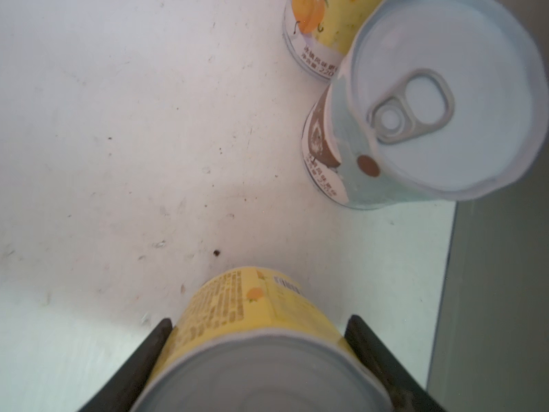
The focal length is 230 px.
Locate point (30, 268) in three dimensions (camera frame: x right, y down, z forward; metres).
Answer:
(-0.132, 0.032, 0.114)

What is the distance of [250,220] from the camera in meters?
0.133

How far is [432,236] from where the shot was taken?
0.488 ft

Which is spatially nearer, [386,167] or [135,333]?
[386,167]

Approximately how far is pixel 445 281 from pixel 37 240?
0.767 feet

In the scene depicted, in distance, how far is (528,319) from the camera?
0.106 meters

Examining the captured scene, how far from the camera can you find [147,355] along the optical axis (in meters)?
0.073

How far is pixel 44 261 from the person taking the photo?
115mm

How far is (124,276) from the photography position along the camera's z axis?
121mm

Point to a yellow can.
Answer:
[244, 303]

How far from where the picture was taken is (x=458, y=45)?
0.089 m

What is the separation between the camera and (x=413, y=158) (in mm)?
86

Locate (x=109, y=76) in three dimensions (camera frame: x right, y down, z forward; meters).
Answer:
(-0.097, -0.071, 0.126)

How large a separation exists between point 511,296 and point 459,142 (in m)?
0.076

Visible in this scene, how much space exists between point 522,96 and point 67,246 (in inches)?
8.38

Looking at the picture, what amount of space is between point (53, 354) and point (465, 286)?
224mm
